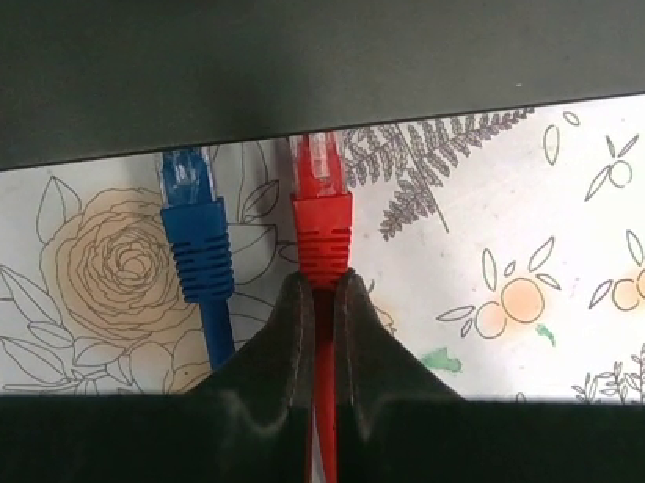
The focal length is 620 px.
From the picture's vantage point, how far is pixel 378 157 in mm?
150

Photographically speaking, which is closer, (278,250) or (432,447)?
(432,447)

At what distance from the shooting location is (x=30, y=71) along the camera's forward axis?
0.11 meters

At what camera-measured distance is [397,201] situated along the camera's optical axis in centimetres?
15.3

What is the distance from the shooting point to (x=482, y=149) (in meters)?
0.15

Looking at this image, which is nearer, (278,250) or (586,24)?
(586,24)

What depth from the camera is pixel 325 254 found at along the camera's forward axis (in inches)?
5.44

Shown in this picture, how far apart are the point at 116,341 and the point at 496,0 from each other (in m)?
0.12

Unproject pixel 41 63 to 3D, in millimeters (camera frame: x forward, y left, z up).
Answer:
(113, 52, 33)

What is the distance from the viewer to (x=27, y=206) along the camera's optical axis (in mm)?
144

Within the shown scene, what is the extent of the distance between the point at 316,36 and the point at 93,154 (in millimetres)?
49

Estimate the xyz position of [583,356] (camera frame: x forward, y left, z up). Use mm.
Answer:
(166, -70, -31)

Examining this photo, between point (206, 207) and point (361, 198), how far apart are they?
39 mm

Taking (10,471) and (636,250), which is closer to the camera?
(10,471)

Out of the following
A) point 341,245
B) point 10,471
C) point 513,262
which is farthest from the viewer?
point 513,262

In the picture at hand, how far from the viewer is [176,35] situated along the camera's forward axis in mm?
115

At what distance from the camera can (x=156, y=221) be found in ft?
0.48

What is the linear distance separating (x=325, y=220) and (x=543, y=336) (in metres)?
0.07

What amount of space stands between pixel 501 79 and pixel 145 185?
8.4 cm

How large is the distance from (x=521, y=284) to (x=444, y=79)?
64 millimetres

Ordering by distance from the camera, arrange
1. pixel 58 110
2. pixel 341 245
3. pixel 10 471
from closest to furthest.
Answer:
pixel 10 471, pixel 58 110, pixel 341 245

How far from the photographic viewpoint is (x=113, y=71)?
0.376ft

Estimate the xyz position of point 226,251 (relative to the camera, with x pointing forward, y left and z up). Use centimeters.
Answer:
(13.7, 2.1, -0.2)
